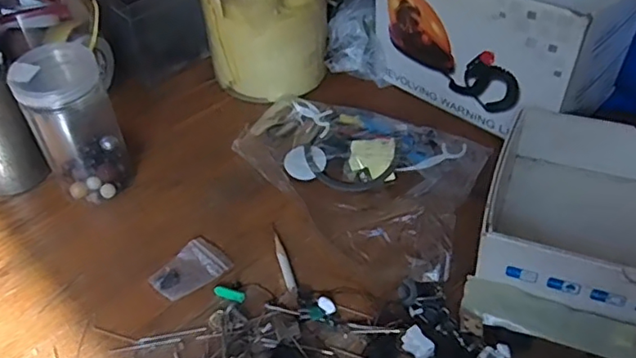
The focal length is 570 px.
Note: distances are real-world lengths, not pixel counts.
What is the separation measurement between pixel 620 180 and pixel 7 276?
50.7cm

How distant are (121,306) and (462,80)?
0.349 metres

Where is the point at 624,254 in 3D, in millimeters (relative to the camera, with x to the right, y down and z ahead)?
(242, 60, 449)

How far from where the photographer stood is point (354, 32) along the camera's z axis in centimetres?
57.1

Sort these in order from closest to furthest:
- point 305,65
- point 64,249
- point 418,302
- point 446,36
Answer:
1. point 418,302
2. point 64,249
3. point 446,36
4. point 305,65

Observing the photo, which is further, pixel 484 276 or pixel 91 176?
pixel 91 176

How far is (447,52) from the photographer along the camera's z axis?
0.516m

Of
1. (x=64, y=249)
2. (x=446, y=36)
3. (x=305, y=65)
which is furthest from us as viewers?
(x=305, y=65)

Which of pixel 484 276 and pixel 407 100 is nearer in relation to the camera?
pixel 484 276

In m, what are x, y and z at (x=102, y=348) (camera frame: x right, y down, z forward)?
(-0.151, 0.119, 0.400)

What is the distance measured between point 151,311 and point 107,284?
46mm

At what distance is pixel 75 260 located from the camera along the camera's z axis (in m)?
0.453

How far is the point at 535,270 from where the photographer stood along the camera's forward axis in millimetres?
392

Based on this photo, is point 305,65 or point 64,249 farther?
point 305,65

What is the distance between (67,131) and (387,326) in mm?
288

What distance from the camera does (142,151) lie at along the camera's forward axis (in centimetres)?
53.2

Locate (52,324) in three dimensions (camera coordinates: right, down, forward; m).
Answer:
(-0.193, 0.106, 0.414)

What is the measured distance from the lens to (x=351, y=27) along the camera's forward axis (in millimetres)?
571

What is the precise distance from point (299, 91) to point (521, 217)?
25.1cm

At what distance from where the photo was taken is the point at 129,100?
1.887 feet

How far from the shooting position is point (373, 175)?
0.499 meters

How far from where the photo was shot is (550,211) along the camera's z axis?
0.474 m
